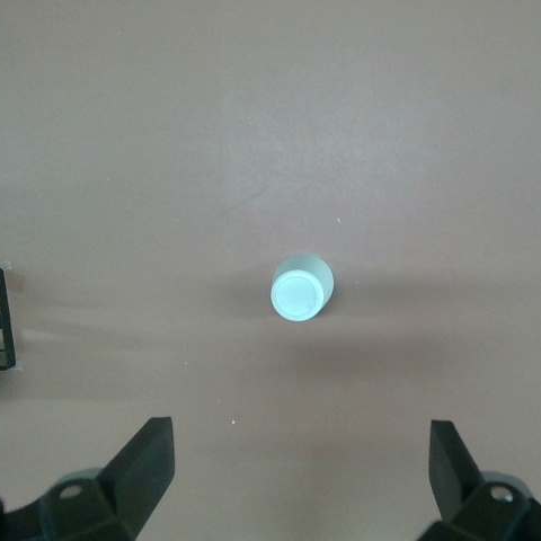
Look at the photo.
> Does the ray from the fingers go within 1 centimeter of the light blue cup?
a: Yes
b: No
b: No
> How much approach distance remains between the fingertips and the light blue cup?
a: 20.9 centimeters
b: 10.1 centimeters
c: 14.5 centimeters
d: 30.0 centimeters
d: 30.0 centimeters
